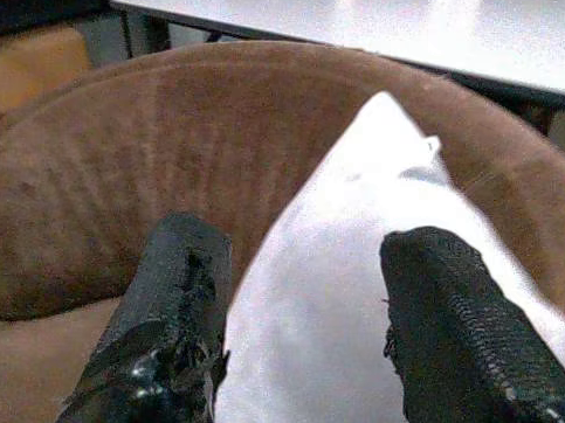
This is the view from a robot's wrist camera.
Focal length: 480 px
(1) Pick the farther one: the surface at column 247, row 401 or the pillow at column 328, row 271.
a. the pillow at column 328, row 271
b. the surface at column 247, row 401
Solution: b
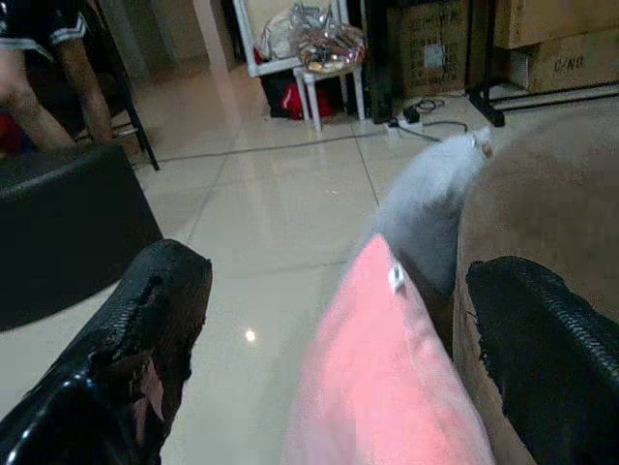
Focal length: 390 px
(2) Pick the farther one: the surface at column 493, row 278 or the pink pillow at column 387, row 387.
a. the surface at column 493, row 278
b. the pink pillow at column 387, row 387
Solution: b
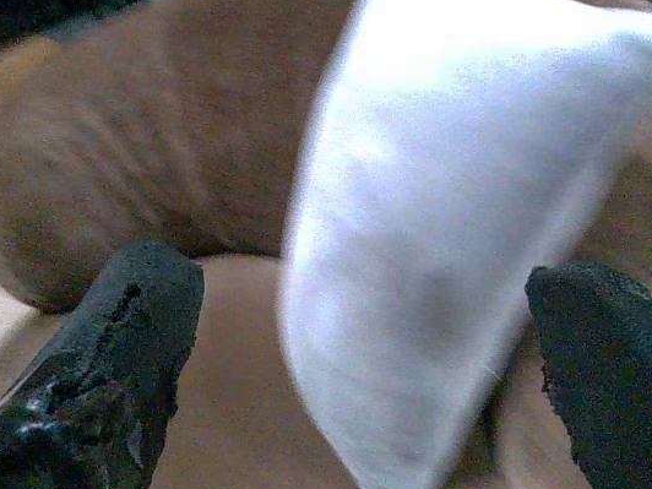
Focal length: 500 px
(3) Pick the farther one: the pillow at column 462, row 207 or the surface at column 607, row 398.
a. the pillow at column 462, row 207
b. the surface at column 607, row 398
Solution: a
